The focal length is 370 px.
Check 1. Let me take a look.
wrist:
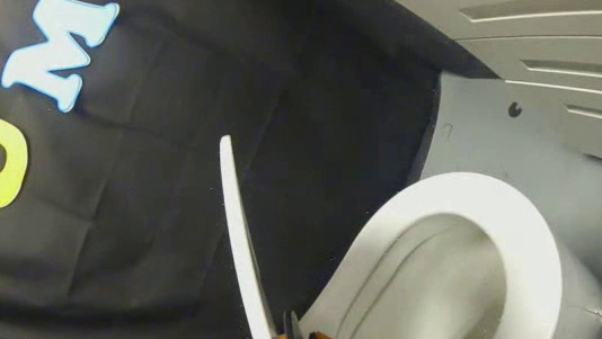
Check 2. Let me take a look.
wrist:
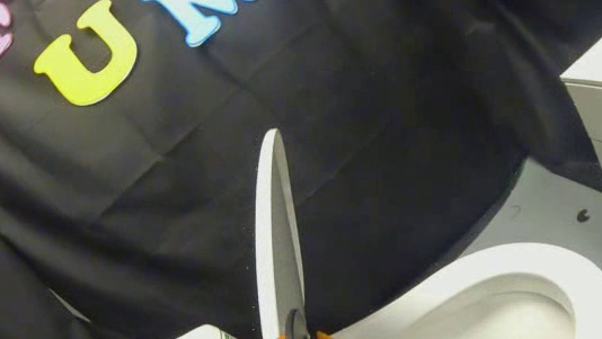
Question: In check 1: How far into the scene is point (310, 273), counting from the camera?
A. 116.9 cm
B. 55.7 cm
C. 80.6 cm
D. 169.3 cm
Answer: A

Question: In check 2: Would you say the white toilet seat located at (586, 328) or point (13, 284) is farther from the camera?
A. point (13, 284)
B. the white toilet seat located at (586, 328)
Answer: A

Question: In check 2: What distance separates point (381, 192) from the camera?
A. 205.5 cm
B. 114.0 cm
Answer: B

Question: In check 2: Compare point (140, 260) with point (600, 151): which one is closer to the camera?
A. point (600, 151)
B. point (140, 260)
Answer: A

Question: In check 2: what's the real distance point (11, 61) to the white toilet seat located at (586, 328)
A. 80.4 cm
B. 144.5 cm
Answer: B

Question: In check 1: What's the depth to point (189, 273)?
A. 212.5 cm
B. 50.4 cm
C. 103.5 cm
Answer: C

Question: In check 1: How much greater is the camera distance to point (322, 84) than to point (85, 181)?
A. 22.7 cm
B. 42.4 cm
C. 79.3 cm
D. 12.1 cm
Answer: A

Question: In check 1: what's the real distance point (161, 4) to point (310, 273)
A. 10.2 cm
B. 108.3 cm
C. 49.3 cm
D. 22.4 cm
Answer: B

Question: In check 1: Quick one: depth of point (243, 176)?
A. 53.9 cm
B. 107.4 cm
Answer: B

